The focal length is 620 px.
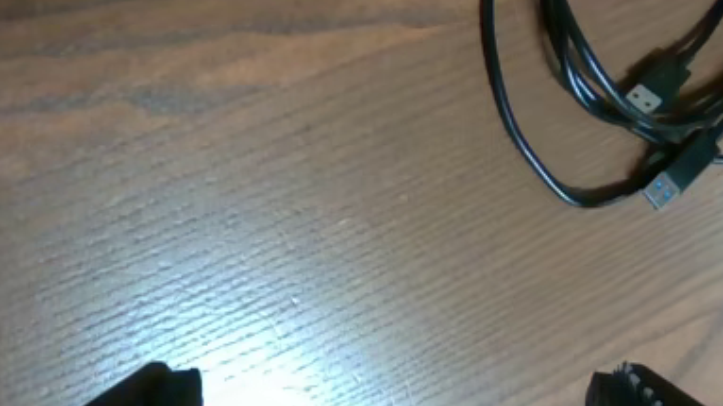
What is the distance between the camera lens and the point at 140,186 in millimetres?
193

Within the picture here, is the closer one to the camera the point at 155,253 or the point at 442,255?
the point at 155,253

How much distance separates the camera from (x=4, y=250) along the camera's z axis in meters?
0.183

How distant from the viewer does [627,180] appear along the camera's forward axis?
0.870 ft

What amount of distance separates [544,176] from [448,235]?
0.047 m

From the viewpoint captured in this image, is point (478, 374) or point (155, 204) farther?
point (478, 374)

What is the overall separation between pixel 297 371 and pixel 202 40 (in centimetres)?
11.8

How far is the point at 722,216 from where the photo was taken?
291 mm

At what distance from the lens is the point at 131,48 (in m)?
0.185

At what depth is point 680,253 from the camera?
28.5 cm

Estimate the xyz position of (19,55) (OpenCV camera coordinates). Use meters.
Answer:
(-0.095, -0.041, 0.175)

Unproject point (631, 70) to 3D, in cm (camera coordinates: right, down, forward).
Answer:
(11.6, -5.7, 25.5)

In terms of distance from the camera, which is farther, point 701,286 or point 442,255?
point 701,286

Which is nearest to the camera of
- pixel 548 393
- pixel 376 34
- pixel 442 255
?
pixel 376 34

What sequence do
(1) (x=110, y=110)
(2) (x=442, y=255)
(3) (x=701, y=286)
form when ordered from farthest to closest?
(3) (x=701, y=286)
(2) (x=442, y=255)
(1) (x=110, y=110)

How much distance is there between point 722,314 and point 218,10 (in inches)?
11.08

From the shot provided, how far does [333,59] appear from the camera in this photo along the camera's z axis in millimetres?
208

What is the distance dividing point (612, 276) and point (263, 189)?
0.164 m

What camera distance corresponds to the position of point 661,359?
0.294 meters

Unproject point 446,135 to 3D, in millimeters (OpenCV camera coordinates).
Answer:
(32, -26, 228)

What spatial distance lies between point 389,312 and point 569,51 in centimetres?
12.2

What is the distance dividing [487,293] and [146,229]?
5.22 inches

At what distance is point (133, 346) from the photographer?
0.201m
